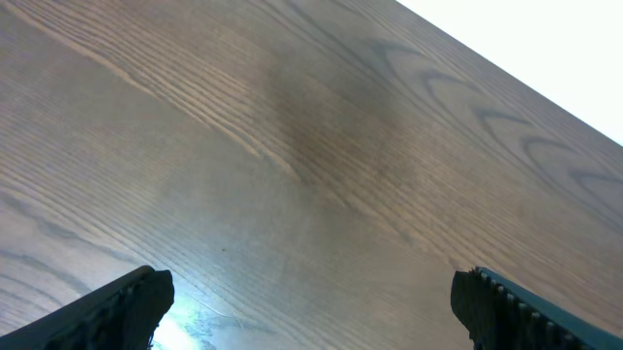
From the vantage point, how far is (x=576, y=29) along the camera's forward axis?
433mm

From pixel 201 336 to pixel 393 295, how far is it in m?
0.249

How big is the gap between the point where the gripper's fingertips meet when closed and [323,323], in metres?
0.343

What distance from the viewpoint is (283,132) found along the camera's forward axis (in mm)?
440

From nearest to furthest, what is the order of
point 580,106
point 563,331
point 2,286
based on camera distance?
1. point 563,331
2. point 2,286
3. point 580,106

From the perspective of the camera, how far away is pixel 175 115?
41.5 centimetres

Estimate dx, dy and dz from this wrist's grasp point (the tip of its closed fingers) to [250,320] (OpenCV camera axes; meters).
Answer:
(-0.077, 0.144, 0.290)

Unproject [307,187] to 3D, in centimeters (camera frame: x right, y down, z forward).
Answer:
(-0.9, 1.6, 43.1)

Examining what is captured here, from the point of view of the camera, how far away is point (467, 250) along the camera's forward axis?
1.511 feet

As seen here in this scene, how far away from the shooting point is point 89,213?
373 mm

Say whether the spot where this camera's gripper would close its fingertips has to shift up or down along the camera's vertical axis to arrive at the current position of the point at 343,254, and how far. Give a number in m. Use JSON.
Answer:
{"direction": "down", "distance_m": 0.072}

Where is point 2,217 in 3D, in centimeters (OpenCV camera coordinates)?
(-35.3, 4.8, 35.5)

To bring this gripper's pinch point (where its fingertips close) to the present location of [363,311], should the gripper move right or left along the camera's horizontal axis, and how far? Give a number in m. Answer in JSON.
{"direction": "right", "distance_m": 0.066}

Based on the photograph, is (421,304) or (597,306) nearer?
(421,304)

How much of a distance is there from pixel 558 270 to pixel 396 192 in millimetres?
289

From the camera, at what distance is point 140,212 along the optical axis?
0.384 m

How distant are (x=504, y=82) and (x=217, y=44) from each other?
472 millimetres

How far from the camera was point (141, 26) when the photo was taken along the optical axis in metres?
0.430

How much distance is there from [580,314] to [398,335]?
11.82 inches

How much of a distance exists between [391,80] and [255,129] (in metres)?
0.227

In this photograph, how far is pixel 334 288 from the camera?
412mm

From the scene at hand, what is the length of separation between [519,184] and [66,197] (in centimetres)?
63.5

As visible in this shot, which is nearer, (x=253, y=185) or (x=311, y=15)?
(x=253, y=185)

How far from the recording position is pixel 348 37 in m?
0.492

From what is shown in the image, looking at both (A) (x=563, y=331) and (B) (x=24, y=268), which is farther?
(B) (x=24, y=268)

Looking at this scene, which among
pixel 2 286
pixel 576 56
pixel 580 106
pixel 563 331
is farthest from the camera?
pixel 580 106

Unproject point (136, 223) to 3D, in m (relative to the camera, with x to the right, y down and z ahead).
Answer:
(-0.215, 0.058, 0.381)
